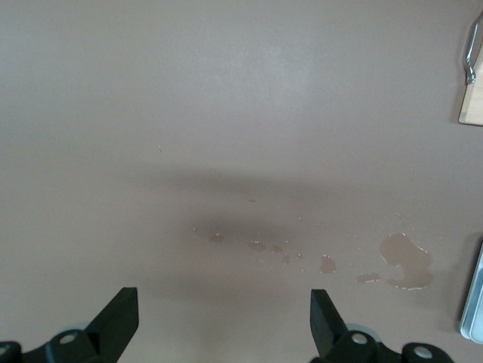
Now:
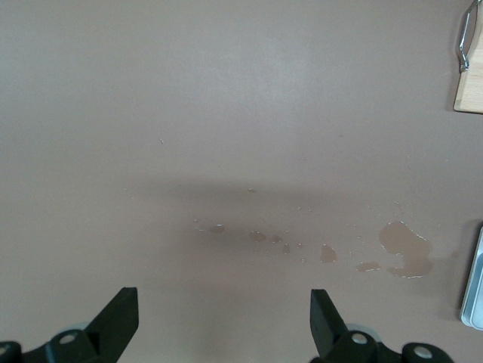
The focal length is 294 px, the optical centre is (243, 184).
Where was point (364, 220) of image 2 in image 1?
[365, 231]
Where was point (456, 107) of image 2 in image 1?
[461, 120]
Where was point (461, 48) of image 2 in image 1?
[468, 59]
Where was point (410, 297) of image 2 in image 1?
[410, 309]
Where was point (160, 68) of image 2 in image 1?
[160, 74]
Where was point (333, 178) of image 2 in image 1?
[334, 188]
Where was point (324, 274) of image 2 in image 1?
[323, 284]
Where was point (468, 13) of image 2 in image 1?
[476, 25]
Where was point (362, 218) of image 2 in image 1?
[363, 229]
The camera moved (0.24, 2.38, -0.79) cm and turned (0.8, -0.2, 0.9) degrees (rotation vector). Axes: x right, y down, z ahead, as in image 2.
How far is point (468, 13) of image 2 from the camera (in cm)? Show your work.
Match in image 1: (476, 25)
Lens distortion: small
With the camera's turn undone = (476, 25) rotated by (-0.8, 0.2, -0.9) degrees = (473, 26)
Disparity in y = 26 - 13 = 13 px
Pixels from centre = 26 - 184 = -158 px
Depth = (focal length · move down - pixels from centre · move ahead) / disparity = (294 · 2.38 - (-158) · (-0.79)) / 13 = (699.72 - 124.82) / 13 = 574.9 / 13 = 44.2 cm
